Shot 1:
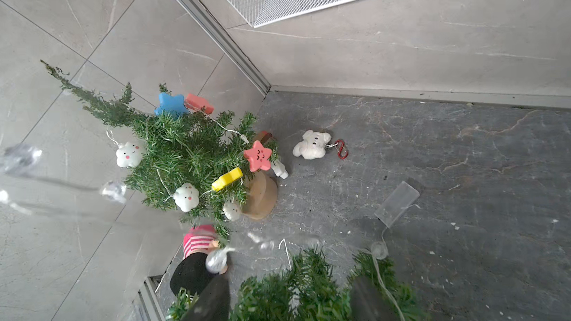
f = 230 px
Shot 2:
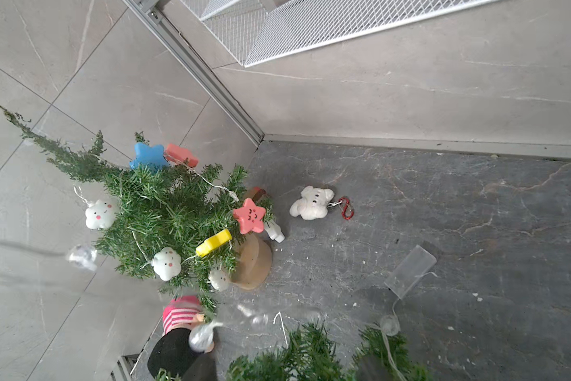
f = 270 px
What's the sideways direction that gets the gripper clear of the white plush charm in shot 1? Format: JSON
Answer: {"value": "right"}
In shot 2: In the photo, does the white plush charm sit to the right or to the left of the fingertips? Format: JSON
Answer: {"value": "left"}
